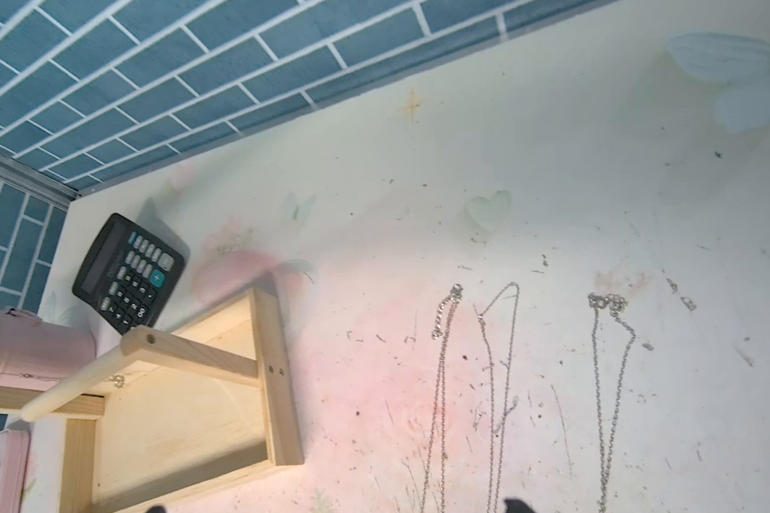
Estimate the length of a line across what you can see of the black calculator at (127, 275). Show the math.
Actual size ~ 12.0 cm
Edge pixels: (103, 317), (152, 234)
Size in pixels = sqrt((152 - 103)**2 + (317 - 234)**2) = 96 px
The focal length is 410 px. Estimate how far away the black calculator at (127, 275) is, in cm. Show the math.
Distance from the camera = focal length * actual size / size in pixels = 410 * 12.0 / 96 = 51.2 cm
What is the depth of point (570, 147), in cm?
30.8
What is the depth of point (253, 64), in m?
0.456
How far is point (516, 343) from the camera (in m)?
0.288
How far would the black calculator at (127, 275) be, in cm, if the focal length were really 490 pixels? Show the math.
Distance from the camera = focal length * actual size / size in pixels = 490 * 12.0 / 96 = 61.2 cm
